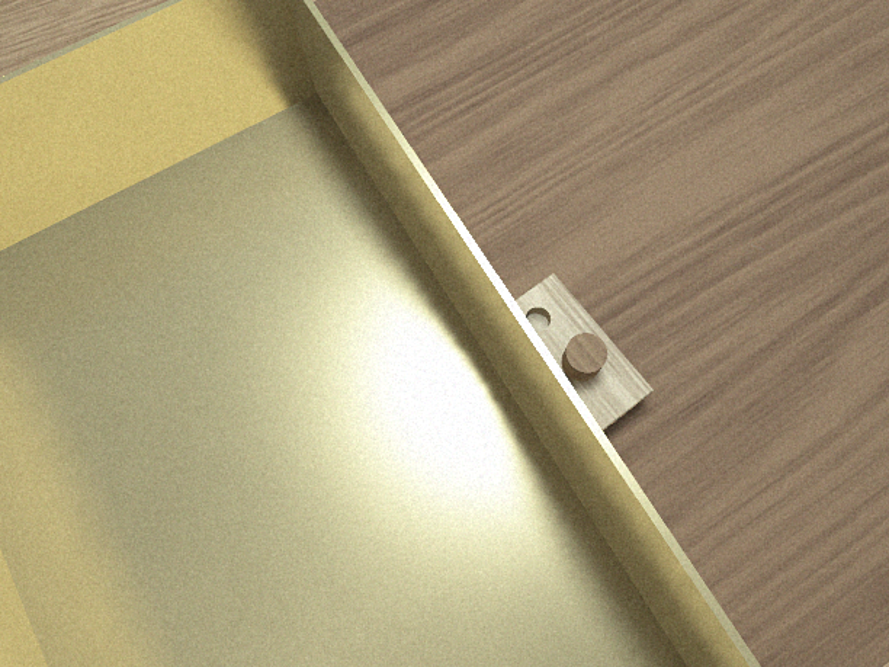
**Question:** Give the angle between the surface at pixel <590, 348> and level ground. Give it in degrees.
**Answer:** About 0°.

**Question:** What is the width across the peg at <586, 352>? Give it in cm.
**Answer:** About 2 cm.

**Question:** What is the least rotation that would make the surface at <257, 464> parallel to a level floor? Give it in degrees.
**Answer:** About 0°.

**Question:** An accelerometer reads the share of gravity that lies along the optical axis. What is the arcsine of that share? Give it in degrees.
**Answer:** About 72°.

